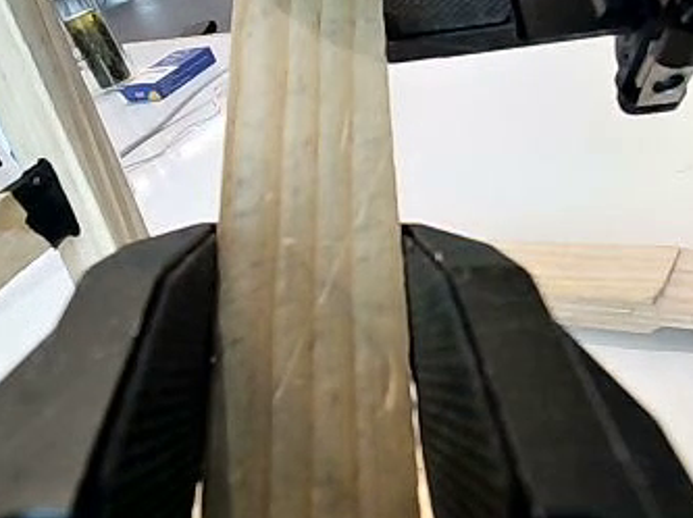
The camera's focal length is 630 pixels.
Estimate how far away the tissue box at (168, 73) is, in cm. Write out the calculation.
Real size ~ 11.8 cm
Opposite edges: (128, 98), (208, 50)
Size in pixels = sqrt((208 - 128)**2 + (98 - 50)**2) = 93 px
Depth = focal length * real size / size in pixels = 630 * 11.8 / 93 = 79.9 cm
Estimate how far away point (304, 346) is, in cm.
8.5
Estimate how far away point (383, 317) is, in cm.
8.7
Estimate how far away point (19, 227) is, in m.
0.211
